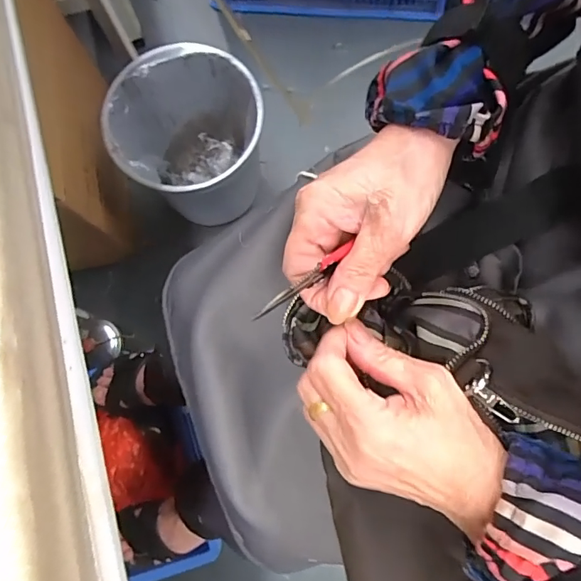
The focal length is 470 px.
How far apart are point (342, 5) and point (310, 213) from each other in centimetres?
87.3

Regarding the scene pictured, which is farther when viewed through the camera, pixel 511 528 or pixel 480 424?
pixel 480 424

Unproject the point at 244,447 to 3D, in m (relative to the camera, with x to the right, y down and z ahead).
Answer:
(-0.035, 0.119, 0.354)

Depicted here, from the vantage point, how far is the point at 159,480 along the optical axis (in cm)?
73.0

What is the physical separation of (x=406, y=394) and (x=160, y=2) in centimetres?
104.3

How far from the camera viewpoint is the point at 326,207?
22.7 centimetres

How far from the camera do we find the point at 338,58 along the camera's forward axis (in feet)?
3.155

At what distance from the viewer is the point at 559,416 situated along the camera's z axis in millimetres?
247

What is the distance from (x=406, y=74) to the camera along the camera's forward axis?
0.752 ft

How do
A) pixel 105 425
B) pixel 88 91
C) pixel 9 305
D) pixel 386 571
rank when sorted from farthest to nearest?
pixel 88 91 → pixel 105 425 → pixel 386 571 → pixel 9 305

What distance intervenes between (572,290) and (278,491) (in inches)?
9.59

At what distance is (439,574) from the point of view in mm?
282

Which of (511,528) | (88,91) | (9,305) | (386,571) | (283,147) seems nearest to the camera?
(511,528)

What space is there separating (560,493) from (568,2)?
9.69 inches

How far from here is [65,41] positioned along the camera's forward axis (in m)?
0.750

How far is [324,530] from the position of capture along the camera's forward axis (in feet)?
1.132

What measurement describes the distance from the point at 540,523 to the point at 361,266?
0.132 meters

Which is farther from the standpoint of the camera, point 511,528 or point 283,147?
point 283,147

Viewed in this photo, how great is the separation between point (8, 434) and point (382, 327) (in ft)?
0.674

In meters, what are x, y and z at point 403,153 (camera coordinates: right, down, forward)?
(0.054, -0.065, 0.223)

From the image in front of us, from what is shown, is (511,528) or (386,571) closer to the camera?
(511,528)

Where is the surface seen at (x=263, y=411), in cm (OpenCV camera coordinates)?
(-2.1, 9.3, 36.1)

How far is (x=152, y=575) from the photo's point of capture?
0.698 m
